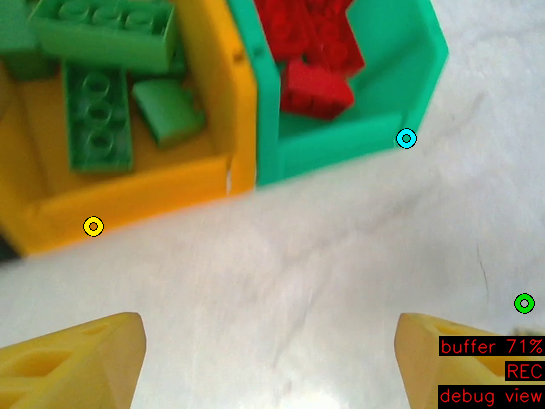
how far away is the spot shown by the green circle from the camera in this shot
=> 11.2 inches
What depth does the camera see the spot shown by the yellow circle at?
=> 6.5 inches
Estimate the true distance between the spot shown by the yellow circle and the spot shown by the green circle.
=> 13.3 inches
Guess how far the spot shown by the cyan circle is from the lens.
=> 8.9 inches
